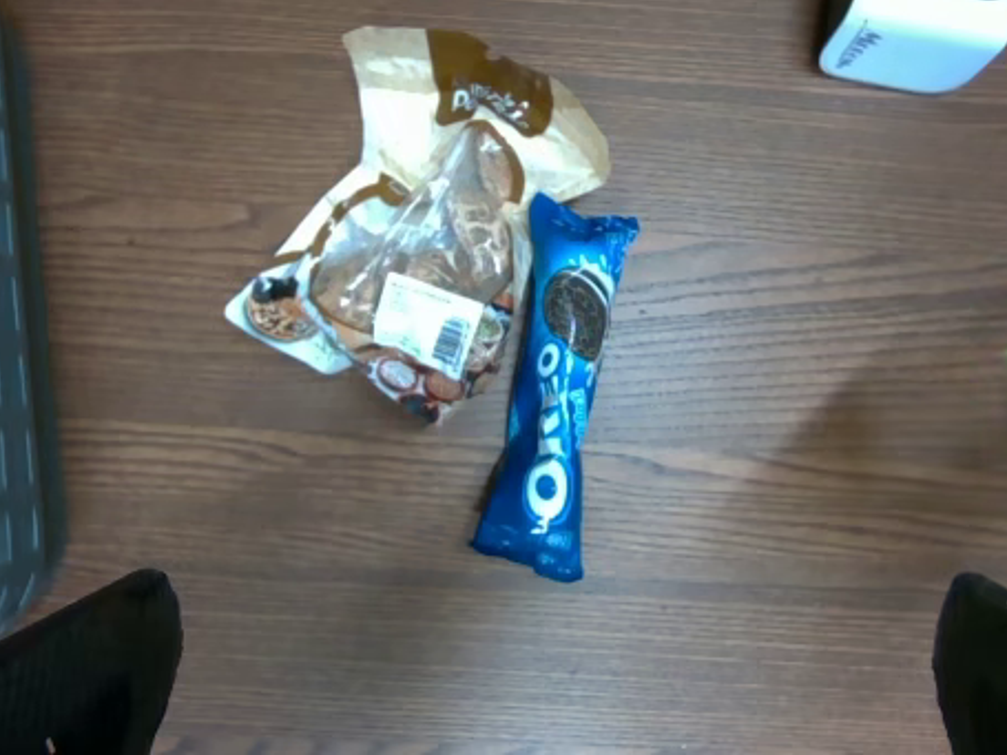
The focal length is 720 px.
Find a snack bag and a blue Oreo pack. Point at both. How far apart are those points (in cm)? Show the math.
Snack bag: pixel (390, 288), depth ≈ 34.8 cm
Blue Oreo pack: pixel (532, 521), depth ≈ 36.0 cm
Gap in the image plane ≈ 13.4 cm
Depth gap = 36.0 − 34.8 = 1.2 cm
Distance = √(gap in the image plane² + depth gap²) = √(13.4² + 1.2²) = 13.5 cm
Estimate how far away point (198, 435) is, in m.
0.388
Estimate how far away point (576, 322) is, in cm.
36.5
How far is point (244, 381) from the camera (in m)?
0.392
